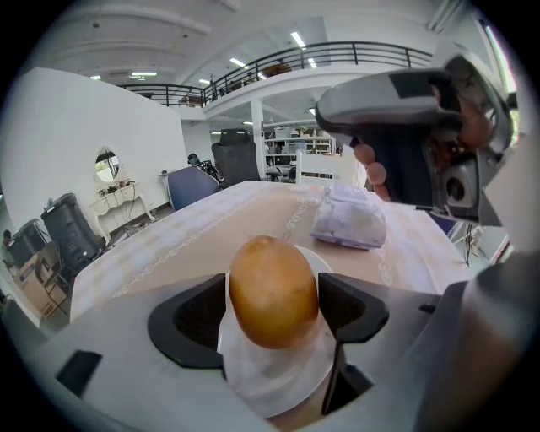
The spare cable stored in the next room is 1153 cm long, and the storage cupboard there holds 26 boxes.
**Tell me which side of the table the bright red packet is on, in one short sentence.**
The packet on the table is not bright red but whitish with pale purple, and it is toward the right side.

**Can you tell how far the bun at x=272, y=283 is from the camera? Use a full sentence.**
The camera sees the bun at x=272, y=283 at a depth of 6.4 centimetres.

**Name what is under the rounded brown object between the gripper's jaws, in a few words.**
A white plate

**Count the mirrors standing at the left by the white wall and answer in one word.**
One

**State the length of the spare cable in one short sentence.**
The spare cable is 1153 cm long.

